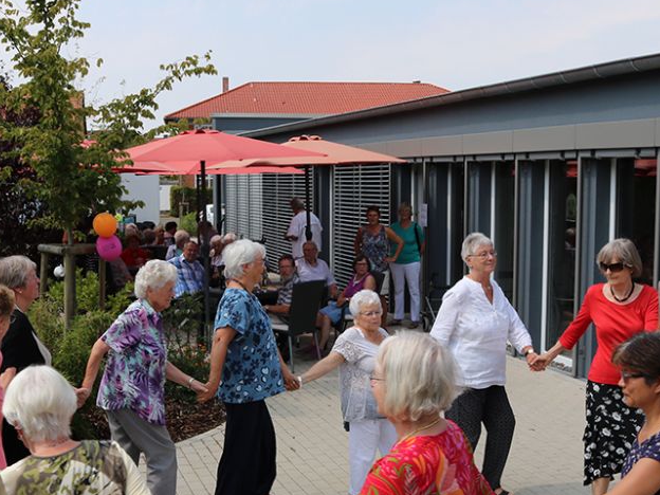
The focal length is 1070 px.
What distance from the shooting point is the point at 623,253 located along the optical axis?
6317mm

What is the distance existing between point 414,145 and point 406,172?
3.56ft

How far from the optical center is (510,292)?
13510 mm

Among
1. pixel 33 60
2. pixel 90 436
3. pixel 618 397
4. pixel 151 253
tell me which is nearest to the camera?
pixel 618 397

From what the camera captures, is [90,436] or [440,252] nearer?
[90,436]

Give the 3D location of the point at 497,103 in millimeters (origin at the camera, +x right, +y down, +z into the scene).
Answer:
(2111, -1815, 13612)

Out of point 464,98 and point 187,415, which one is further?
point 464,98

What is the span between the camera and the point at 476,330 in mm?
6945

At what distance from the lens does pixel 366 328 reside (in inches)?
265

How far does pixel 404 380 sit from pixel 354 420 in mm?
3871

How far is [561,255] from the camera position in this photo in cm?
1236

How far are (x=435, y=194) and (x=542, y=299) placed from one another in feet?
12.1

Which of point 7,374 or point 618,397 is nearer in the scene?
point 7,374

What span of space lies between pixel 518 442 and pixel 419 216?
7.50 meters

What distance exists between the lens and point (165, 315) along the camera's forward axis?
1130 centimetres

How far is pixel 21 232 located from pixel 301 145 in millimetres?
4065

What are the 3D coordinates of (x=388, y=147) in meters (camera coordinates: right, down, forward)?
(0.95, -1.61, 17.41)

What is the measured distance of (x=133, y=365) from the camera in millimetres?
6041

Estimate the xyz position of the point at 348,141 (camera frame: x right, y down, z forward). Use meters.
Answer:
(0.35, -2.03, 20.58)

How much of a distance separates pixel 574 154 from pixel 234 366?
20.6 ft

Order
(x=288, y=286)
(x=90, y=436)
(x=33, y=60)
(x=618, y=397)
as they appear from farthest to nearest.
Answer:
(x=288, y=286)
(x=33, y=60)
(x=90, y=436)
(x=618, y=397)

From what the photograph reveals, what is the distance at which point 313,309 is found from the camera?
485 inches

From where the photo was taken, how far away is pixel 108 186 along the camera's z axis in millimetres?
11094
